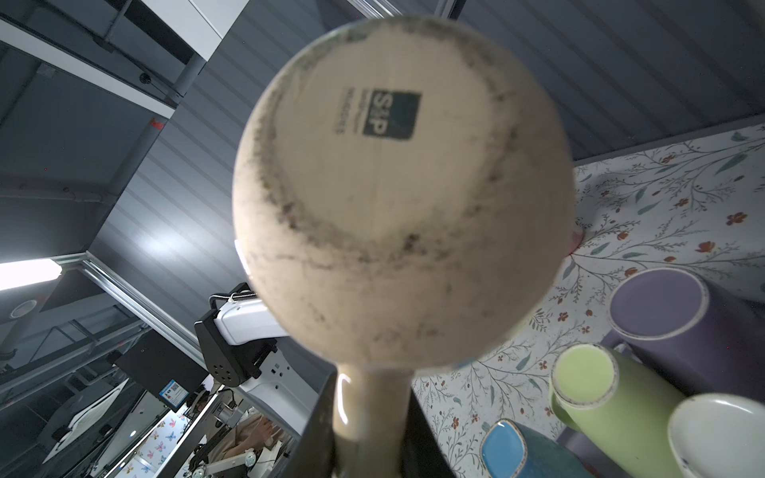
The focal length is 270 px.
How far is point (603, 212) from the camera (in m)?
0.48
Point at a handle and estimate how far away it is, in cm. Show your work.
Location: (371, 409)
Edges: (332, 419), (405, 425)
Size in the image = √((405 - 332)² + (425 - 419)²) = 73 px
Physical size ≈ 1.8 cm
Distance from the camera = focal length × physical size / size in the image = 270 × 1.8 / 73 = 6.7 cm
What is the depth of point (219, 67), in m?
0.73
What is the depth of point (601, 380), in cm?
22.0
